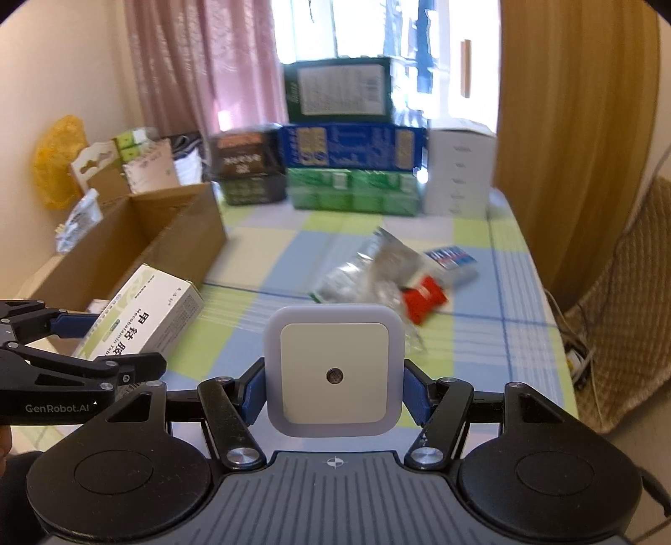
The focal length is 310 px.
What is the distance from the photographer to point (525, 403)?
7.5 centimetres

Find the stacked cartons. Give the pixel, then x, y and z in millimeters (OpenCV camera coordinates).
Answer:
[348, 138], at (28, -277, 529)

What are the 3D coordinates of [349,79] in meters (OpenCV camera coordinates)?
(0.027, -0.362, 0.449)

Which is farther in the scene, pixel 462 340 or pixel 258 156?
pixel 258 156

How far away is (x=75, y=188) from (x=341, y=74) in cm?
140.9

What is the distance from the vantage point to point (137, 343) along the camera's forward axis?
0.557 ft

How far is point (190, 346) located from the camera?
39.9 centimetres

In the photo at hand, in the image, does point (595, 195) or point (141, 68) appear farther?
point (141, 68)

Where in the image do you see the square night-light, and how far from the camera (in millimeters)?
(334, 371), 118 millimeters

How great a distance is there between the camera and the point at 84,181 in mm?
1094

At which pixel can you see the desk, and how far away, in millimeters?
[482, 319], 397 millimeters

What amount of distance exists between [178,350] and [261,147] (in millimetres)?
435

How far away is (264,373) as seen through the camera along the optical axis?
11.7cm

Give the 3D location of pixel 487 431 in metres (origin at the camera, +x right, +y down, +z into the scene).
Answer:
(0.159, 0.145, 0.270)

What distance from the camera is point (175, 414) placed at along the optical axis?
0.080m

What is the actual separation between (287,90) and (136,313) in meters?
0.493

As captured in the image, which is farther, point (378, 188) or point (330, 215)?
point (330, 215)

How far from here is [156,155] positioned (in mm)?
1200

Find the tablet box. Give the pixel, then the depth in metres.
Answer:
[147, 310], 0.184 metres

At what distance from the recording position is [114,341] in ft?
0.564

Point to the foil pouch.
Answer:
[369, 268]

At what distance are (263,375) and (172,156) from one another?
161.0 cm
